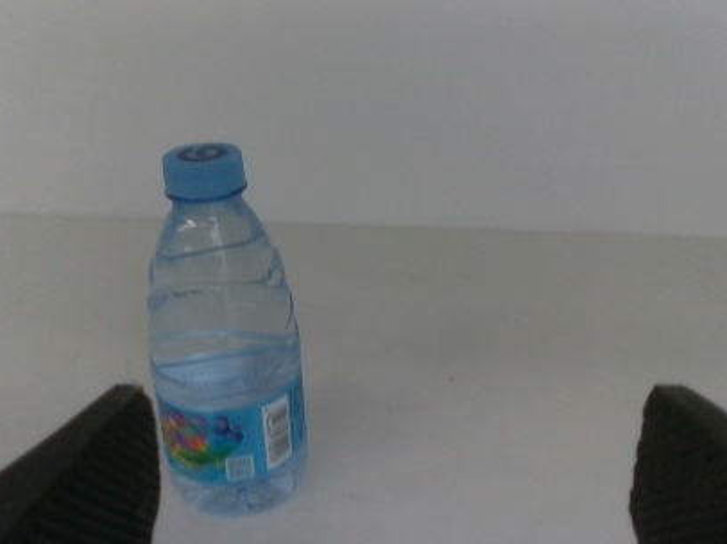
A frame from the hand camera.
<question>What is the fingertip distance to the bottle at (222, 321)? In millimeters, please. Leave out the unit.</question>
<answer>213</answer>
